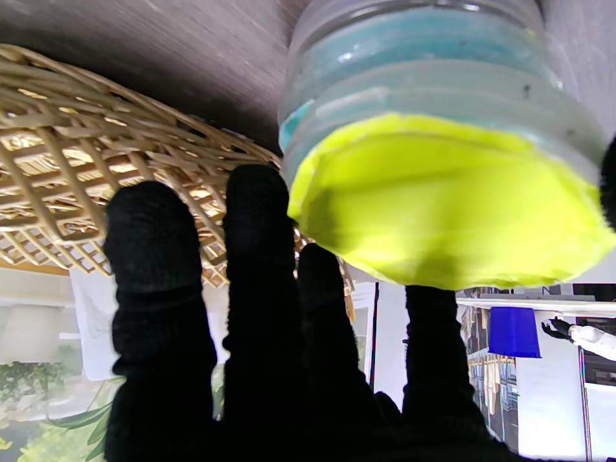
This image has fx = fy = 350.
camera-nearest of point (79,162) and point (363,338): point (79,162)
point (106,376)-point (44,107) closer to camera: point (44,107)
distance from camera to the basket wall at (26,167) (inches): 5
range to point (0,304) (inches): 17
